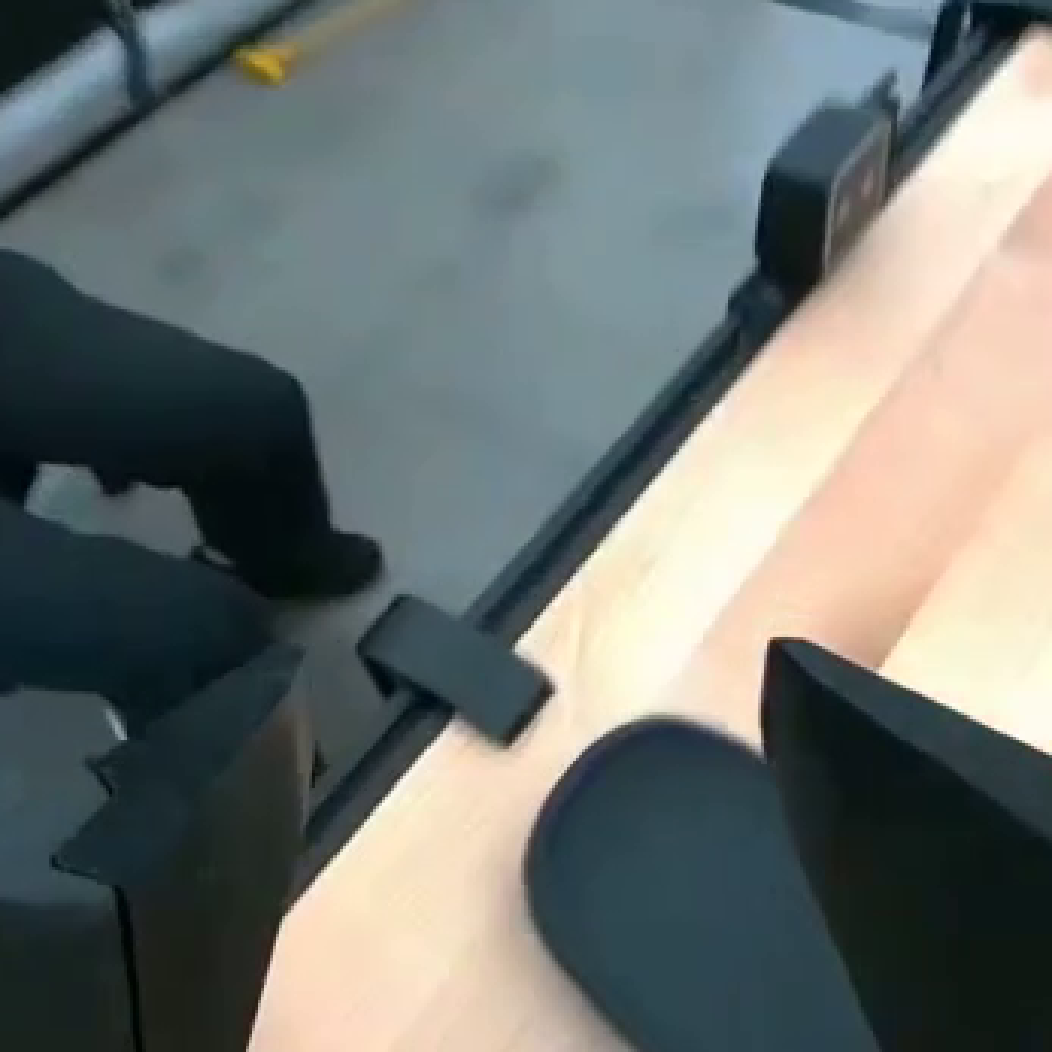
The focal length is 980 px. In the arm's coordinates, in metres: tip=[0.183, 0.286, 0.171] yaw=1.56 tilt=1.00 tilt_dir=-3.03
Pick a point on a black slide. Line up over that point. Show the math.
Black slide: at (674, 917)
Where the gripper would land: (607, 955)
Offset right in the picture ≈ 0.017 m
Offset up in the picture ≈ 0.008 m
Picture right, in the arm's axes = (cos(yaw), sin(yaw)) = (cos(1.56), sin(1.56)) = (0.011, 1.000)
Picture up, in the arm's axes = (-sin(yaw), cos(yaw)) = (-1.000, 0.011)
Move = offset right × picture right + offset up × picture up = 0.017 × (0.011, 1.000) + 0.008 × (-1.000, 0.011) = (-0.008, 0.017) m
New position = tip + move = (0.183, 0.286) + (-0.008, 0.017) = (0.175, 0.303) m
Distance to move = √((-0.008)² + 0.017²) = 0.019 m
Lined up before the move (within 0.02 m)? 0.019 < 0.02, so yes
